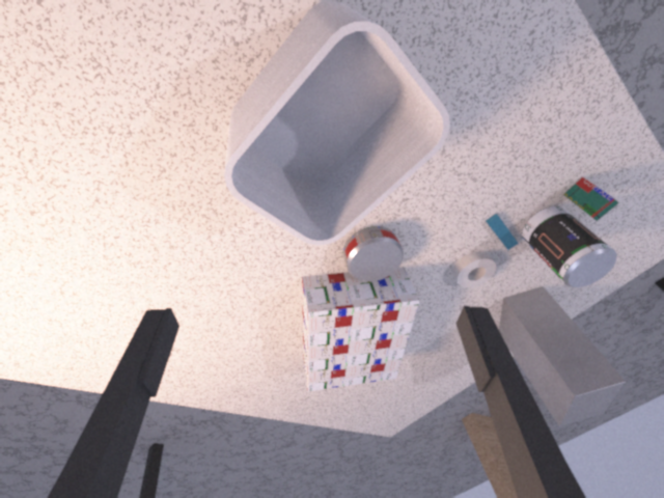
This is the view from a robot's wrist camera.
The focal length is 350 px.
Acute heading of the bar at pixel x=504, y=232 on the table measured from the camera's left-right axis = 48°
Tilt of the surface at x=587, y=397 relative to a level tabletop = 1°
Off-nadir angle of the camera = 42°
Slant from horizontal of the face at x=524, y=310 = 90°
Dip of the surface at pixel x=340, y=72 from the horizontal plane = 0°
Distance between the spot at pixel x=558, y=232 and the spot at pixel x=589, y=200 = 0.06 meters
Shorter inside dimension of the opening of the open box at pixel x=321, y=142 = 0.12 meters
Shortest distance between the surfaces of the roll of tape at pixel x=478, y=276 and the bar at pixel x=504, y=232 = 0.03 meters
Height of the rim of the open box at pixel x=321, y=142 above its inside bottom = 0.12 meters
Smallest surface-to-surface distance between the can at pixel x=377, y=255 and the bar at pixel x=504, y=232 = 0.14 meters
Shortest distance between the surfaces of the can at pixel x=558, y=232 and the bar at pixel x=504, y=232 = 0.01 meters
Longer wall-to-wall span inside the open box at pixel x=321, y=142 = 0.16 meters
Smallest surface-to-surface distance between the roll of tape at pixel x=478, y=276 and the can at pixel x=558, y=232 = 0.06 meters
